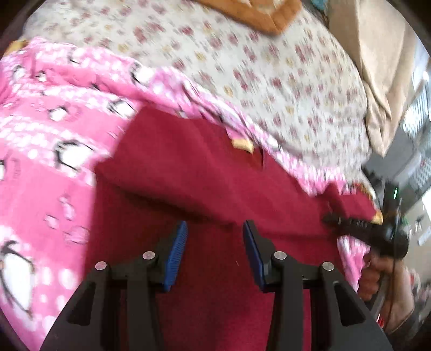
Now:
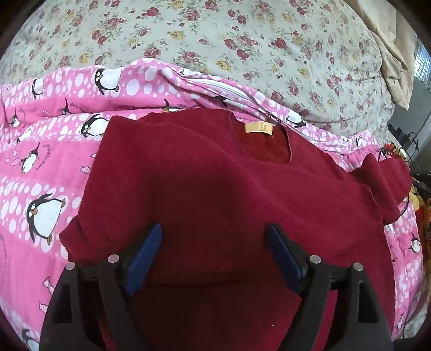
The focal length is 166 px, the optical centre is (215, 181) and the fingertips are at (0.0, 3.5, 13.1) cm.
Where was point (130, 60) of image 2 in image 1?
[160, 65]
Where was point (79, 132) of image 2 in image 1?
[105, 106]
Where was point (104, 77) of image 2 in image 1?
[138, 71]
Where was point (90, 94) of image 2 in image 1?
[122, 80]
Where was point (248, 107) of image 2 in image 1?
[238, 127]
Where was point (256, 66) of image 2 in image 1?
[252, 97]
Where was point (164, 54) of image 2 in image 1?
[187, 69]
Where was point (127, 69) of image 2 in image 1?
[159, 72]
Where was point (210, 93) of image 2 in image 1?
[213, 110]
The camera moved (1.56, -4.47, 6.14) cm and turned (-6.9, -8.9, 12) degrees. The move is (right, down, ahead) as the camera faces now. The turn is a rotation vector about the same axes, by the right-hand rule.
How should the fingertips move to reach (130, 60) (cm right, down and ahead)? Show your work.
Same point in image 1: (160, 65)
Lens distortion: too large to triangulate
Depth ≈ 18.4 cm
Right of the camera ≈ -13.5 cm
Down from the camera ≈ -19.0 cm
From the fingertips = (right, down, depth) − fingertips = (-13.5, -19.0, 18.4) − (0.0, 3.5, 13.1) = (-13.5, -22.5, 5.3) cm
Between the fingers? no
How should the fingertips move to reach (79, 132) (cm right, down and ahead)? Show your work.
Same point in image 1: (105, 106)
Lens distortion: too large to triangulate
Depth ≈ 16.6 cm
Right of the camera ≈ -19.1 cm
Down from the camera ≈ -6.9 cm
From the fingertips = (right, down, depth) − fingertips = (-19.1, -6.9, 16.6) − (0.0, 3.5, 13.1) = (-19.1, -10.4, 3.5) cm
Between the fingers? no
